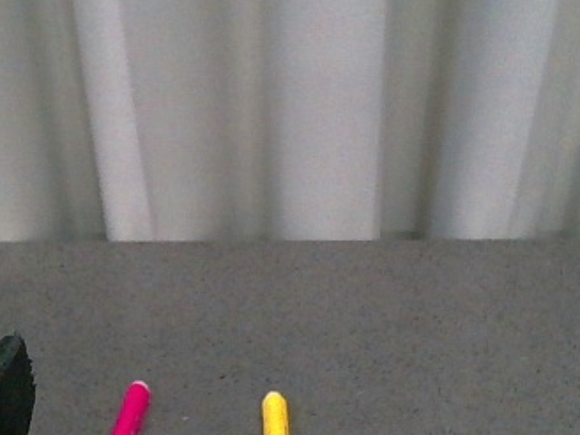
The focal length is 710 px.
i need the depth for the spot at pixel 442,432
Give it in centimetres. Answer in a sentence. The distance between the lens and the spot at pixel 442,432 is 45.4 cm.
For this image, is the spot at pixel 41,11 less than 20 cm away from the camera? No.
Determine whether the spot at pixel 80,223 is positioned at a distance of less than 38 cm from the camera. No.
What's the depth to the spot at pixel 227,412, in centimetres? Answer in a sentence. The spot at pixel 227,412 appears at a camera distance of 46.4 cm.
How far does the camera sit from the spot at pixel 220,328, in centimetres? Answer in a sentence. From where the picture was taken, the spot at pixel 220,328 is about 53.8 cm away.
Does the spot at pixel 200,404 lie farther from the camera than the spot at pixel 147,131? No.
Not the pixel distance, the real one: how far is the spot at pixel 227,412 from the spot at pixel 41,11, in centimetres? Answer in a sentence. Going straight from the spot at pixel 227,412 to the spot at pixel 41,11 covers 35.9 cm.
How far do you reckon the spot at pixel 80,223 is from the spot at pixel 442,432, in centimetres? Answer in a sentence. Going straight from the spot at pixel 80,223 to the spot at pixel 442,432 covers 40.2 cm.
